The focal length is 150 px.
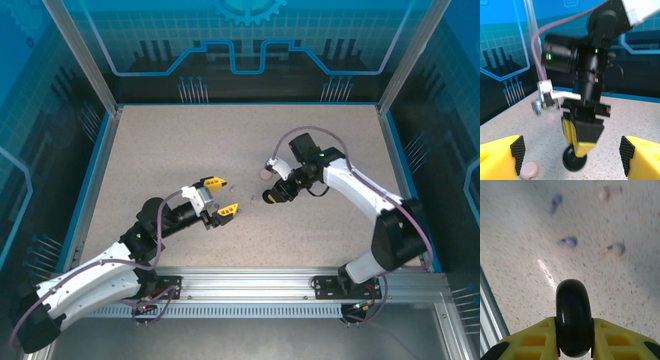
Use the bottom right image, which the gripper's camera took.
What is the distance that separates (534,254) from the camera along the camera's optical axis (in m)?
0.263

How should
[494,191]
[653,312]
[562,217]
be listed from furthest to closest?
[494,191] → [562,217] → [653,312]

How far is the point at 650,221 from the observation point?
0.195 m

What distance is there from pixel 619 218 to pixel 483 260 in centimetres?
28.0

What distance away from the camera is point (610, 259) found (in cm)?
21.2

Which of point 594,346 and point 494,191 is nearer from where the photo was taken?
point 594,346

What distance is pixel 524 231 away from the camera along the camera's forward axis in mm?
277

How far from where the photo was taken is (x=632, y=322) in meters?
0.194

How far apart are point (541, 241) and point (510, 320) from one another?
0.155 meters

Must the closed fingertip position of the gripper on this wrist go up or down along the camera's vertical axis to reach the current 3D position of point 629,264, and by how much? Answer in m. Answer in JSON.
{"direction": "up", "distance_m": 0.043}

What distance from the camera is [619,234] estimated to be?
20.9 centimetres

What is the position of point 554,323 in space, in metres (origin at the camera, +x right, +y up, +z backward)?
(-0.009, -0.030, -0.081)

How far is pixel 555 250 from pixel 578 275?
5.8 cm

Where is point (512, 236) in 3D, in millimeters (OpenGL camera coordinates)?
(-112, 64, -287)

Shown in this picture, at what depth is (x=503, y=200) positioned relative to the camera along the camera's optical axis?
0.303 m

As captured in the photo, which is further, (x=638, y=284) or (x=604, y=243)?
(x=604, y=243)

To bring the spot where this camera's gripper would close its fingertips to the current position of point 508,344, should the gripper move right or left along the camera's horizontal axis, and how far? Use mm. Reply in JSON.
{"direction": "left", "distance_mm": 29}

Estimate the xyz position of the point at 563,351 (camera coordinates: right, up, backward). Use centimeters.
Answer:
(-0.4, -4.4, -7.9)

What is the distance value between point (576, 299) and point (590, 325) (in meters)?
0.016

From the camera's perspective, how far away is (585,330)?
7.7cm

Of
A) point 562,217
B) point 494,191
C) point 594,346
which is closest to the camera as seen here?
point 594,346

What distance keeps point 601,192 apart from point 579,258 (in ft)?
0.346

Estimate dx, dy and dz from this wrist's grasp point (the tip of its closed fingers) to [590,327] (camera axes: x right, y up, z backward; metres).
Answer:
(0.007, 0.005, 0.016)

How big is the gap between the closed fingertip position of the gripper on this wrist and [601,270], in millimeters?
135

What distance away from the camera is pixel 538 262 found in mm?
259

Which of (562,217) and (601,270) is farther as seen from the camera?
(562,217)
